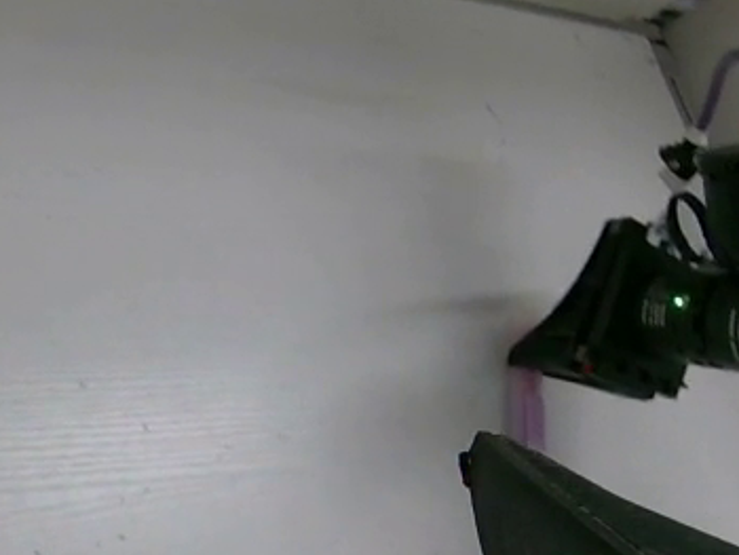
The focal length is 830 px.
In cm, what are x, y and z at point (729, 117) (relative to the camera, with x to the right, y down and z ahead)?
(36.9, -16.3, 93.4)

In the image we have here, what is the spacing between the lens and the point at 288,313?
20.41 inches

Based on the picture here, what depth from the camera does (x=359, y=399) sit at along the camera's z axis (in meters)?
0.519

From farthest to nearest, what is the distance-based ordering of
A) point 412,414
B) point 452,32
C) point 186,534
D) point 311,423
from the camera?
point 452,32 > point 412,414 > point 311,423 > point 186,534

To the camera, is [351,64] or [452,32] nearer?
[351,64]

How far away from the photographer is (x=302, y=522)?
0.460 meters

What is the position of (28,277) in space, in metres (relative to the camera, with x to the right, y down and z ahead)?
(-0.186, -0.001, 0.434)

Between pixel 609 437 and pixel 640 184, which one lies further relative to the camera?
pixel 640 184

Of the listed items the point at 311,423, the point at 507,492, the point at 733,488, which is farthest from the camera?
the point at 733,488

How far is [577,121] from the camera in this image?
782 mm

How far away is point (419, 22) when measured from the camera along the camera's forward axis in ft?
2.372

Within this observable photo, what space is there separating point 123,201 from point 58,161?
0.146 feet

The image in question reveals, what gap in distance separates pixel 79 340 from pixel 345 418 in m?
0.169

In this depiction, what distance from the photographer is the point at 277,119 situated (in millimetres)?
588

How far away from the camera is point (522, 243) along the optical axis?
2.193 feet

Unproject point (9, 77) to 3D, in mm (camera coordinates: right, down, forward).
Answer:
(-216, -121, 484)

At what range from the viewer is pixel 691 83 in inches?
37.91

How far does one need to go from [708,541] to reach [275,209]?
469 millimetres

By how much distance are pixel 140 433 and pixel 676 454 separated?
428mm

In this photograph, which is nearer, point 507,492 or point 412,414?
point 507,492

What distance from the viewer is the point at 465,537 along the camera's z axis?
517 mm

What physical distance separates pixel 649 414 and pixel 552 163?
0.731ft

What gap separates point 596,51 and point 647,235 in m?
0.388
